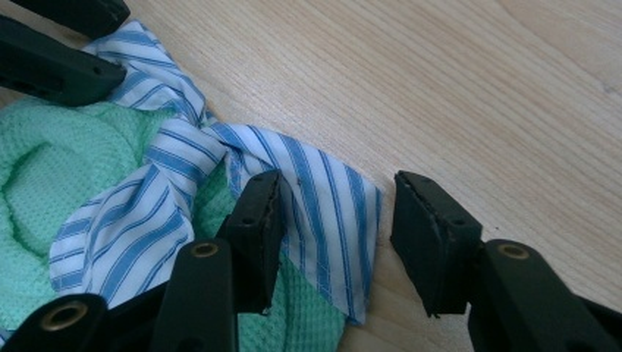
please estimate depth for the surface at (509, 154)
~113 millimeters
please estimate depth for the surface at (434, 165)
~115 millimeters
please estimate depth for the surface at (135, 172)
~102 millimeters
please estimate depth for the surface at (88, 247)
~97 millimeters
